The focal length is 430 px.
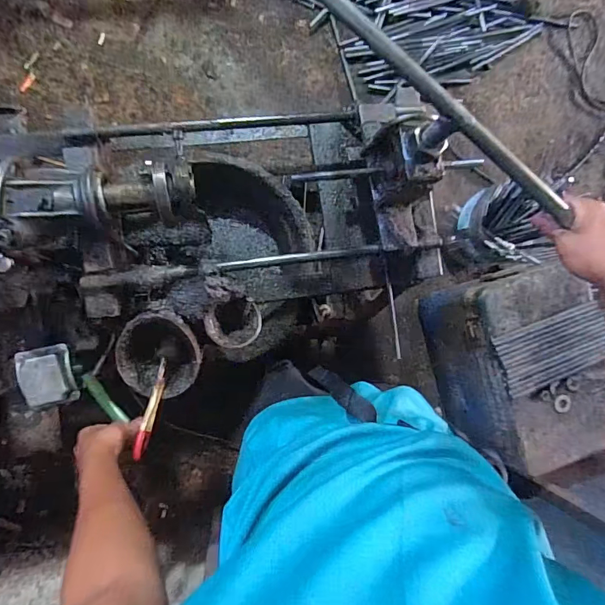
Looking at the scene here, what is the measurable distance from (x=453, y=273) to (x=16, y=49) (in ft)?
4.884

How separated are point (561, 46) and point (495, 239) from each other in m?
0.914

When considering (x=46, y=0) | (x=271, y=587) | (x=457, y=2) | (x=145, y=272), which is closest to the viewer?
(x=271, y=587)

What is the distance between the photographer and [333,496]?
30.6 cm

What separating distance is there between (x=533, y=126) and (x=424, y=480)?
1.554 meters

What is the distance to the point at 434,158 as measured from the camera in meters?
0.526

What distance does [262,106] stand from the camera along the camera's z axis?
4.422 ft

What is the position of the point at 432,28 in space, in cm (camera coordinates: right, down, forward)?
(42.4, -89.4, 142.0)

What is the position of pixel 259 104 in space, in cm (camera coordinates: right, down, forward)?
(-13.2, -61.7, 134.8)

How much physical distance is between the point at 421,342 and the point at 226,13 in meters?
1.209

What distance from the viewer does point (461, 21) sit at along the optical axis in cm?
143.4

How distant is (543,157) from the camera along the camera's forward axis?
1489 mm

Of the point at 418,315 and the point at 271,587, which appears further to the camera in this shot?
the point at 418,315

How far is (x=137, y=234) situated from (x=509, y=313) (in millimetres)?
842

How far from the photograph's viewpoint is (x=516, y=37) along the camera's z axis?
1492 millimetres

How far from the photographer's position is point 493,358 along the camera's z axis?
3.378 feet

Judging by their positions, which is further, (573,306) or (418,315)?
(418,315)

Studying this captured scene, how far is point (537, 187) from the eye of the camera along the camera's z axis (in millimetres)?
482

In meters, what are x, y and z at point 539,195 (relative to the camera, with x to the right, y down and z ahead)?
(0.270, -0.121, 0.489)

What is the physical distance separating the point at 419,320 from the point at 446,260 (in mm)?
237

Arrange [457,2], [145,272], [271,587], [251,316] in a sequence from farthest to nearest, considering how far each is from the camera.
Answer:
[457,2] > [251,316] > [145,272] > [271,587]

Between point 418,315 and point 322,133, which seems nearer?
point 322,133

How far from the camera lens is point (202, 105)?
52.03 inches
